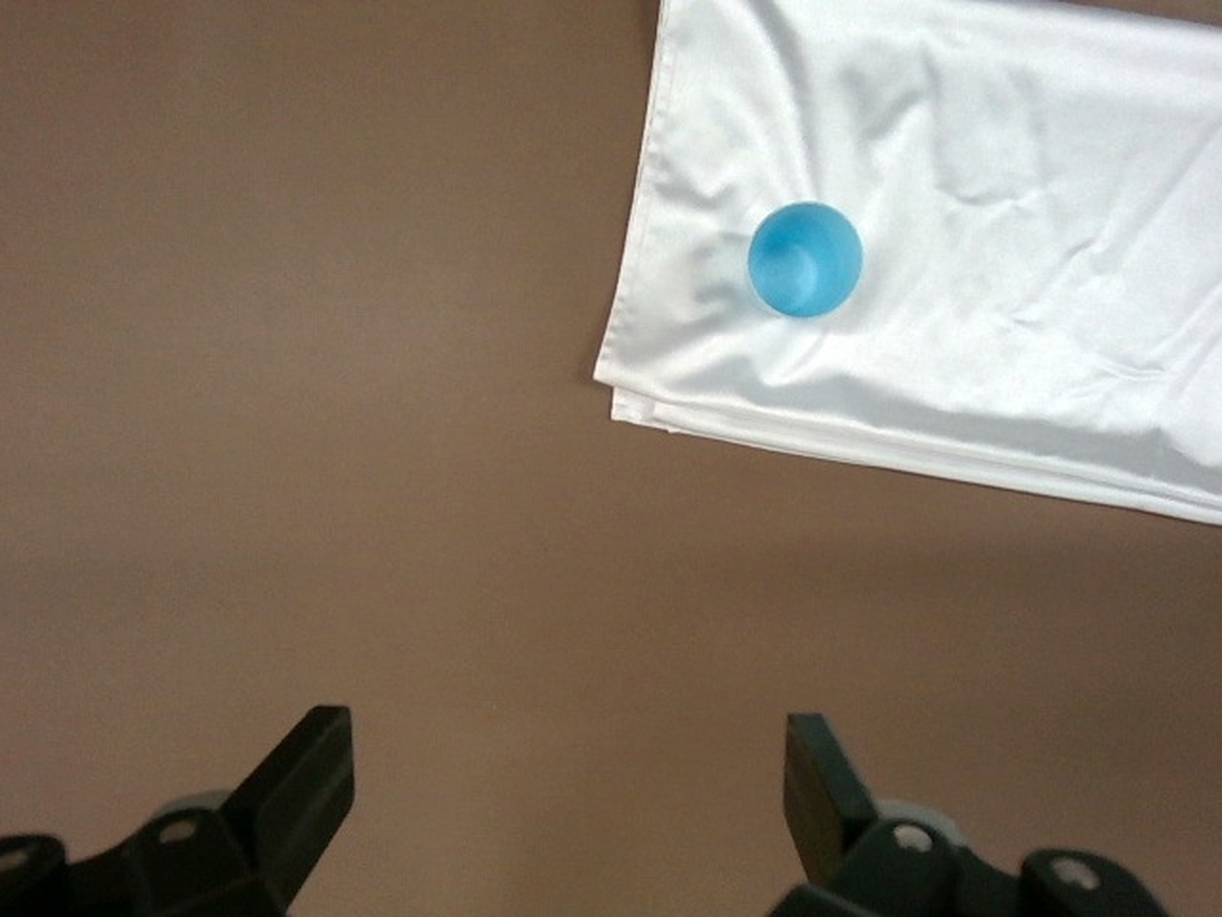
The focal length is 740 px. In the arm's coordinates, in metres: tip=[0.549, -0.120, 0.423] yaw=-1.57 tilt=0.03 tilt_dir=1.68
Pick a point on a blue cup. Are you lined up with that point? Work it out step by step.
Blue cup: at (804, 258)
Spot straight below the gripper: (619, 496)
Error right in the image: about 0.127 m
Error up in the image: about 0.166 m
Image right, in the arm's axes = (cos(yaw), sin(yaw)) = (cos(-1.57), sin(-1.57)) = (0.001, -1.000)
Image up, in the arm's axes = (-sin(yaw), cos(yaw)) = (1.000, 0.001)
Move = error right * image right + error up * image up = 0.127 * (0.001, -1.000) + 0.166 * (1.000, 0.001) = (0.166, -0.127) m
Target = tip + move = (0.549, -0.120) + (0.166, -0.127) = (0.715, -0.247) m
Length of the move = sqrt(0.166^2 + (-0.127)^2) = 0.209 m
Lined up (within 0.02 m)? 0.209 >= 0.02, so no
